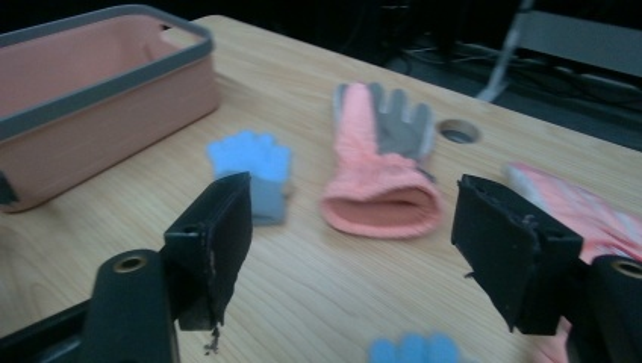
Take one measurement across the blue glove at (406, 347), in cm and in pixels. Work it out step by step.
Physical size ≈ 5.7 cm
Opposite edges: (370, 347), (458, 347)
Size in pixels = 458 - 370 = 88 px
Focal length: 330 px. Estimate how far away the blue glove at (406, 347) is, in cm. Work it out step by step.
Depth = focal length · physical size / size in pixels = 330 · 5.7 / 88 = 21.4 cm
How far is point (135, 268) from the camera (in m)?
0.064
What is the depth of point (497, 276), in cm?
7.6
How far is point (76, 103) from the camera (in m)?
0.278
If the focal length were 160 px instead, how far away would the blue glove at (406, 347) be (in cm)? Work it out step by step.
Depth = focal length · physical size / size in pixels = 160 · 5.7 / 88 = 10.4 cm
